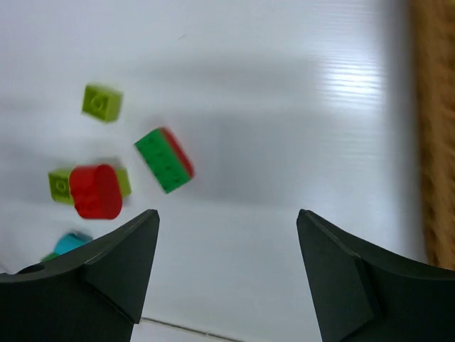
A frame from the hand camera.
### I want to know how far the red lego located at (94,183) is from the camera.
28.5 centimetres

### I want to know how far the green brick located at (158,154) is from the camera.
28.4 centimetres

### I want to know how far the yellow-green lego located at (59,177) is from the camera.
33.7 centimetres

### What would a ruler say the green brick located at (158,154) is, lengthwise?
6.0 centimetres

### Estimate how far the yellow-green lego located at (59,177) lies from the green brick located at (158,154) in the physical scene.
14.8 centimetres

